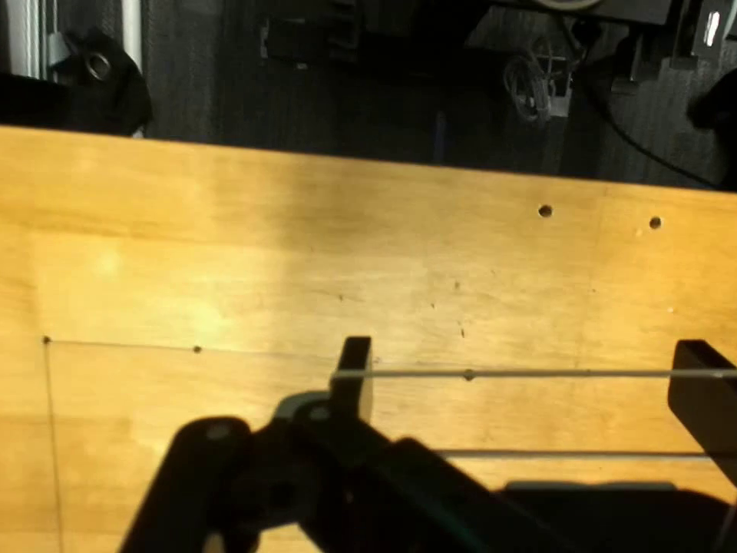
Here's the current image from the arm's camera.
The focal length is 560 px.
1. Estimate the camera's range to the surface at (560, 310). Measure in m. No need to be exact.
That's 0.40m.
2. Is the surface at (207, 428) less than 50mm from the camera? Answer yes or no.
no
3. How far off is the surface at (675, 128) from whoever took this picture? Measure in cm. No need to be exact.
Around 118cm.
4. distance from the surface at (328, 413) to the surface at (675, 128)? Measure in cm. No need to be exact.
It comes to 131cm.
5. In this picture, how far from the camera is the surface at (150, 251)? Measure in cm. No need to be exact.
40cm from the camera.
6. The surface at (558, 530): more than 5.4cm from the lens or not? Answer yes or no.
yes
